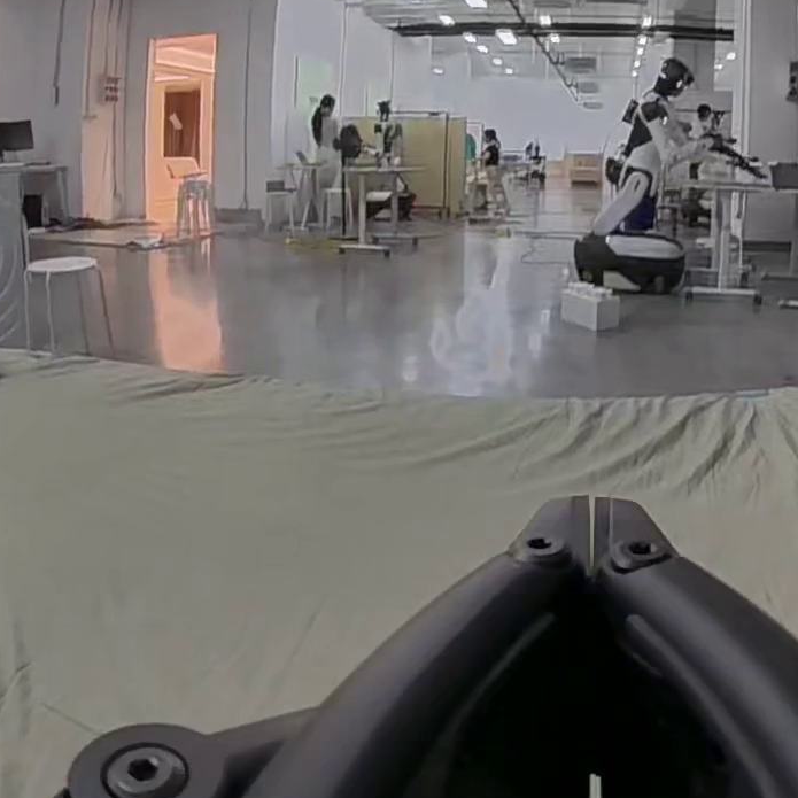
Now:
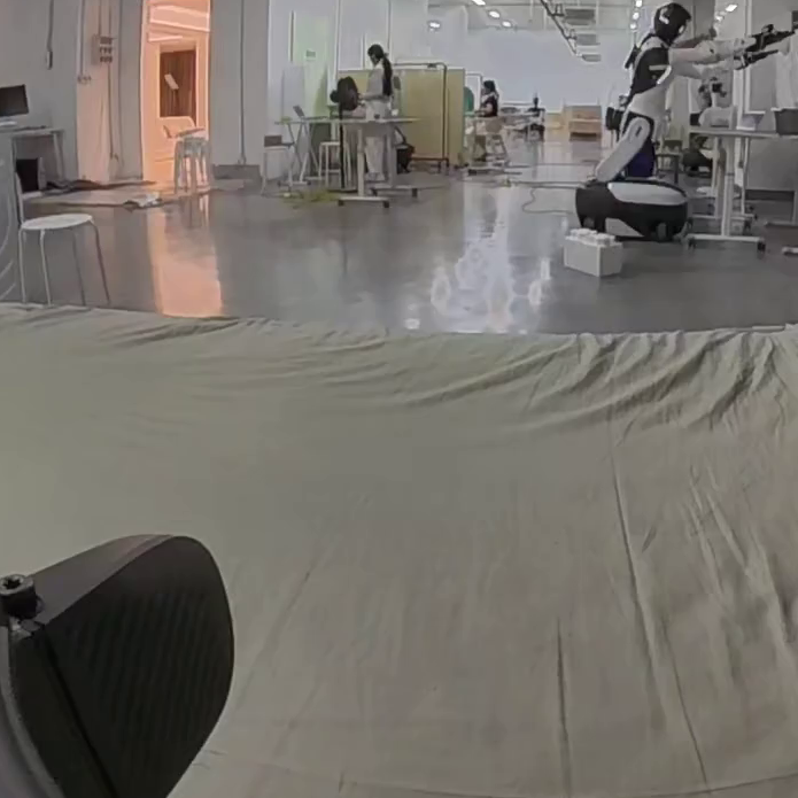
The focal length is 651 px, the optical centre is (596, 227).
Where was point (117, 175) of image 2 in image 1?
[120, 214]
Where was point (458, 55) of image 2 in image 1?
[461, 102]
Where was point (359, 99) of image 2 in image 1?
[362, 147]
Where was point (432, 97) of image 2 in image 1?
[433, 145]
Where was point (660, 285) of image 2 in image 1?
[657, 339]
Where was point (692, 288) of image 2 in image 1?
[688, 342]
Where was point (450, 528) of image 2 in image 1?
[439, 588]
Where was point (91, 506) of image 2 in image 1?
[104, 558]
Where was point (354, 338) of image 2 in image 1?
[352, 399]
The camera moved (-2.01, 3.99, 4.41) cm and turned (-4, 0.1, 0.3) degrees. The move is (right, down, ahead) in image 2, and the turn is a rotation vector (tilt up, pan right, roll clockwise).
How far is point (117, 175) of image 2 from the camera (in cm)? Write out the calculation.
Same point in image 1: (120, 214)
Lens distortion: too large to triangulate
Depth by eye: about 628.2 cm
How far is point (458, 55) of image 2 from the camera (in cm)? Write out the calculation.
Same point in image 1: (461, 102)
Lens distortion: small
Corrected for the turn = (461, 102) rotated by (4, -0.1, -0.3) degrees = (457, 55)
Disparity in x = 457 - 458 = -1 px, too small to triangulate
Depth by eye: about 690.4 cm
